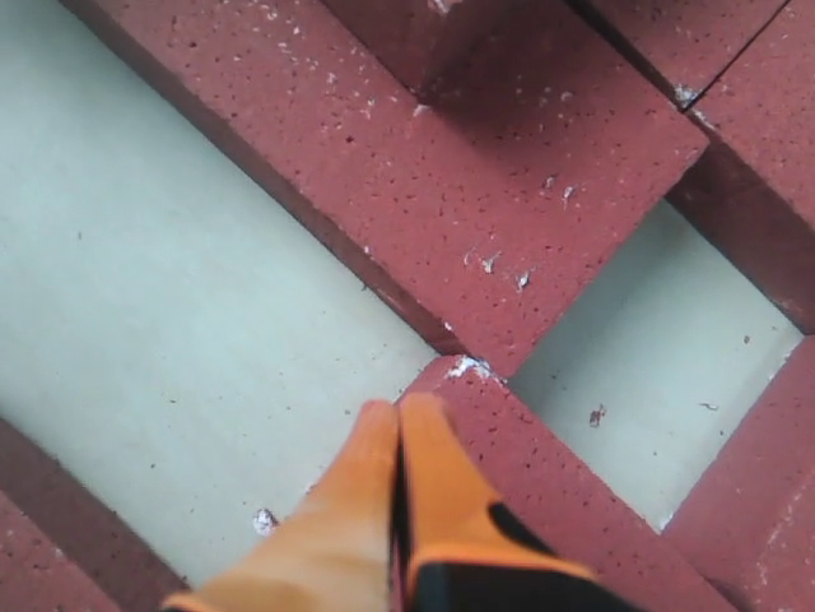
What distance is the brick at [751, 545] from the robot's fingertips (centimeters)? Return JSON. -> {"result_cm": 15.6}
